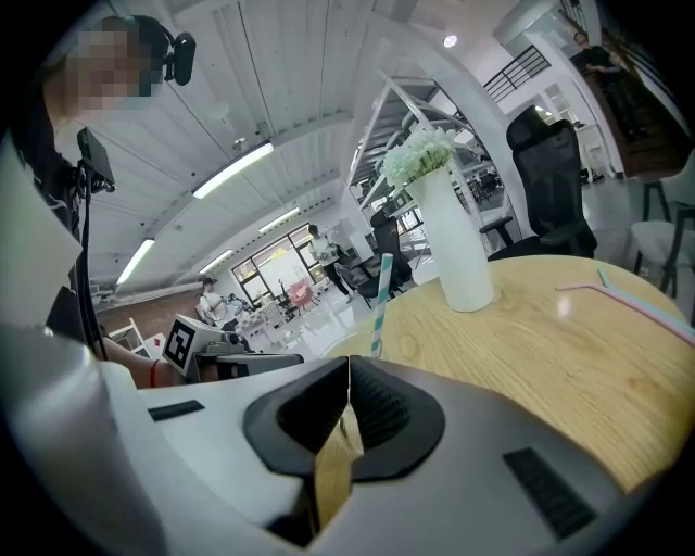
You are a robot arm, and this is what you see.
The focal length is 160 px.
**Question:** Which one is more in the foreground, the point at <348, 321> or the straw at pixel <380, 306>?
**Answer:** straw at pixel <380, 306>

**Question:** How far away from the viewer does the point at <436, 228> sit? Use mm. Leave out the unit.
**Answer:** 239

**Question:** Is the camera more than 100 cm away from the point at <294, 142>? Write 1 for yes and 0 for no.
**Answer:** 1

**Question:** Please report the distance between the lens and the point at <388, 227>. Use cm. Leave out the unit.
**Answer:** 173.2

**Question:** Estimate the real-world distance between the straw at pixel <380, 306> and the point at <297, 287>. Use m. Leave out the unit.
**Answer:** 4.640

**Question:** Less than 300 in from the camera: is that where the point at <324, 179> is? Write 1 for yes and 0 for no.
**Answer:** 1

